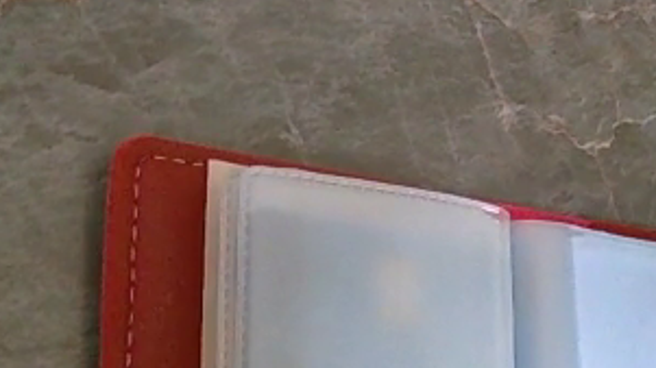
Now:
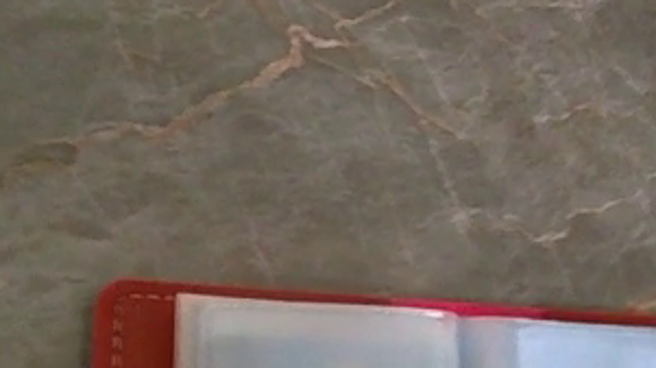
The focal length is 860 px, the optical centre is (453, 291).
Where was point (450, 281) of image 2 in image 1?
[495, 182]
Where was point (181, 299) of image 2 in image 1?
[213, 166]
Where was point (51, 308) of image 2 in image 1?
[53, 167]
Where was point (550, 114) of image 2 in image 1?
[596, 11]
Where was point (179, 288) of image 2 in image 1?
[210, 154]
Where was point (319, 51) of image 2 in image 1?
out of view
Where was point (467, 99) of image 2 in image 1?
out of view
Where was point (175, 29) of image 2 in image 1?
out of view
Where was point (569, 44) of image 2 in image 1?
out of view
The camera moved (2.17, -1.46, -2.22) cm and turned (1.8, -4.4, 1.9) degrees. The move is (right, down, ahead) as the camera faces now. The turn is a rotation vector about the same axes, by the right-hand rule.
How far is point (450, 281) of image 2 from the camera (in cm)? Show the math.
Match in image 1: (495, 182)
Lens distortion: small
Corrected for the turn = (495, 182) rotated by (-1.8, 4.4, -1.9) degrees = (558, 206)
Parallax in x = 558 - 450 = 108 px
Pixels from centre = 558 - 453 = 105 px
Depth = (focal length * move right - pixels from centre * move ahead) / parallax = (860 * 2.17 - 105 * (-2.22)) / 108 = (1866.2 - (-233.1)) / 108 = 2099.3 / 108 = 19.4 cm
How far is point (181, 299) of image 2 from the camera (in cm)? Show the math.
Match in image 1: (213, 166)
Lens distortion: small
Corrected for the turn = (213, 166) rotated by (-1.8, 4.4, -1.9) degrees = (280, 202)
Parallax in x = 280 - 181 = 99 px
Pixels from centre = 280 - 453 = -173 px
Depth = (focal length * move right - pixels from centre * move ahead) / parallax = (860 * 2.17 - (-173) * (-2.22)) / 99 = (1866.2 - 384.06) / 99 = 1482.14 / 99 = 15.0 cm
